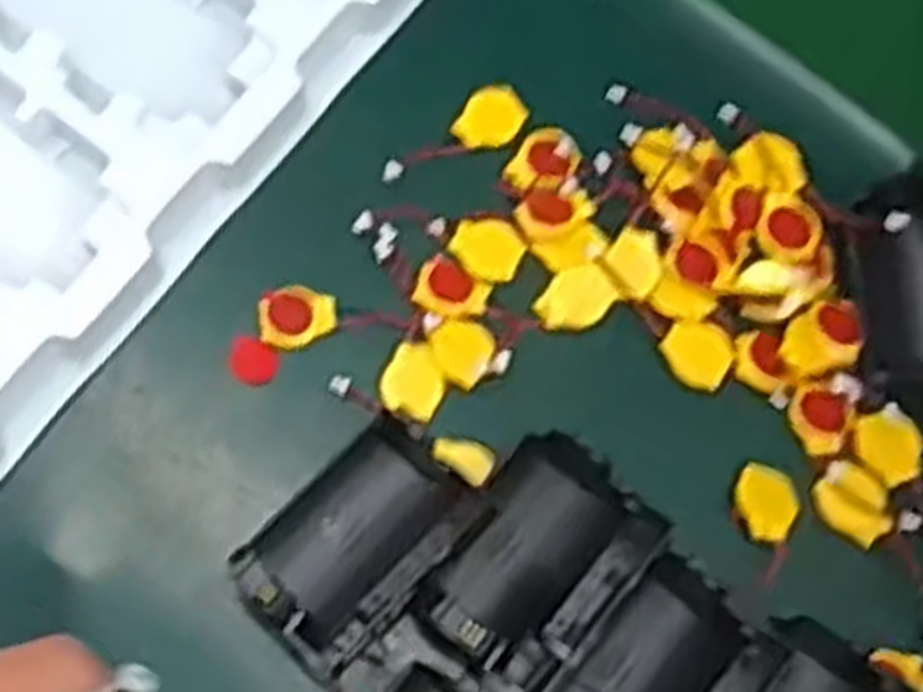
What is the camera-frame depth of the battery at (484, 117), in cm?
46.0
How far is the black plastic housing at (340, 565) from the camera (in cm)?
40.0
